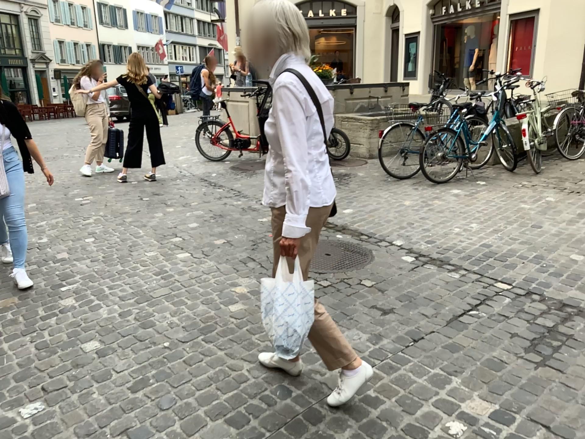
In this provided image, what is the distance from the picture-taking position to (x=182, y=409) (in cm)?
209

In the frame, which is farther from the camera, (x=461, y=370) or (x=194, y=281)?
(x=194, y=281)

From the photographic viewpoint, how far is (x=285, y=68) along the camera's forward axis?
5.72ft

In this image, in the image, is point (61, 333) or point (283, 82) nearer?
point (283, 82)

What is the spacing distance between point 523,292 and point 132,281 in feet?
8.55

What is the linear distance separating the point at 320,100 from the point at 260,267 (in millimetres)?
2005

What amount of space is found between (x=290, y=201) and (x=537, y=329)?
1750mm

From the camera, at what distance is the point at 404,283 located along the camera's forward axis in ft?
10.8

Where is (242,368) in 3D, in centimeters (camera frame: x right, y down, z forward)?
(-22, 72, 236)

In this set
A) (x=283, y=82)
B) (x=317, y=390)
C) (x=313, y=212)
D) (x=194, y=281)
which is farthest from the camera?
(x=194, y=281)

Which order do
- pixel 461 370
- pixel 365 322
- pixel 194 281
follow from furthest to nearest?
1. pixel 194 281
2. pixel 365 322
3. pixel 461 370

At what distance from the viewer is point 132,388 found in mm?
2252

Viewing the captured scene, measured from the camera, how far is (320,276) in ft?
11.2

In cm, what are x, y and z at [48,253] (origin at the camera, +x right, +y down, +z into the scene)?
(-199, 28, 406)

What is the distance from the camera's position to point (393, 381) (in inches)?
87.0

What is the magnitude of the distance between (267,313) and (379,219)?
3.04m

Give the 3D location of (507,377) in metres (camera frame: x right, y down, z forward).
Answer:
(1.01, 0.72, 2.24)

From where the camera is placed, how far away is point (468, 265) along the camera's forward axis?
358 centimetres

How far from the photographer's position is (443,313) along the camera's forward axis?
113 inches

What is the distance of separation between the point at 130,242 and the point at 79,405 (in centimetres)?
220

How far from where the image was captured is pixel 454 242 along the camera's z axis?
4.02 m

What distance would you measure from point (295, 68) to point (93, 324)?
1.97 m
